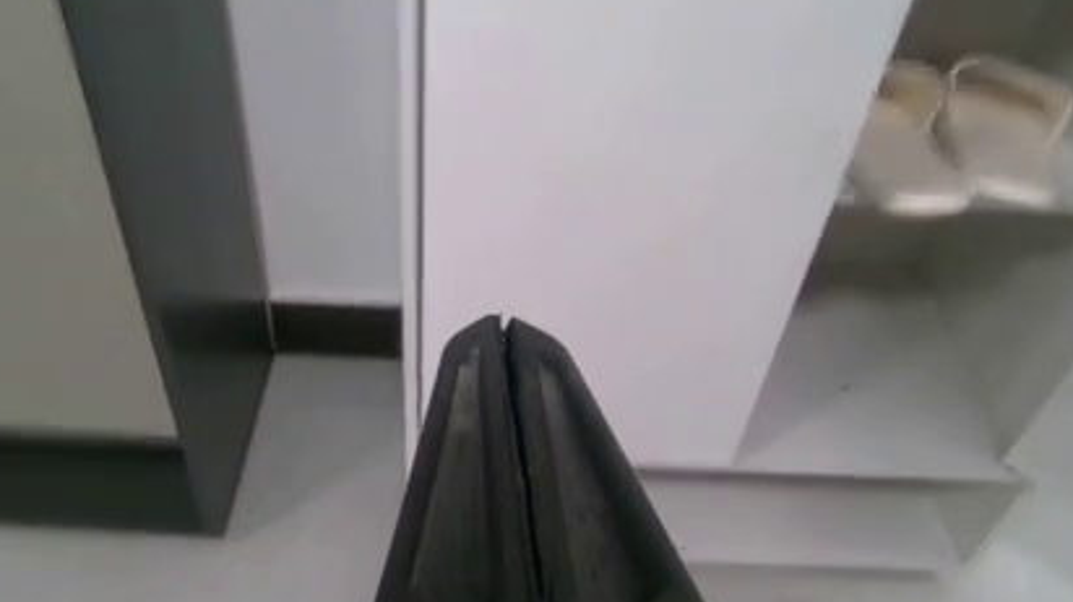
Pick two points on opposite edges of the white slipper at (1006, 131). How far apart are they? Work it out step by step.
Actual size ≈ 7.9 cm
Endpoints: (940, 118), (1054, 141)
Apparent size = √((1054 − 940)² + (141 − 118)²) = 116 px
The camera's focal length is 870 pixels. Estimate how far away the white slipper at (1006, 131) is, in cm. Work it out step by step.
Distance from the camera = focal length × actual size ÷ apparent size = 870 × 7.9 ÷ 116 = 59.2 cm
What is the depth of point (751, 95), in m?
0.468
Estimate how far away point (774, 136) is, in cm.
48.3
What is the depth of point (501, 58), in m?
0.458
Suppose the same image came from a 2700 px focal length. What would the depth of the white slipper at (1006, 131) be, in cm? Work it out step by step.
Distance from the camera = focal length × actual size ÷ apparent size = 2700 × 7.9 ÷ 116 = 183.9 cm
